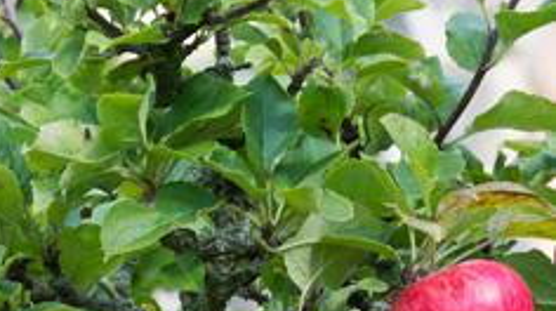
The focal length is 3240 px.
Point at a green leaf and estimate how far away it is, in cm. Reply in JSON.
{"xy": [151, 217], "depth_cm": 166.2}
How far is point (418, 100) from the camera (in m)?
1.83
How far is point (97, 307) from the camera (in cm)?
180.9
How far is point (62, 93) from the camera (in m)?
1.74
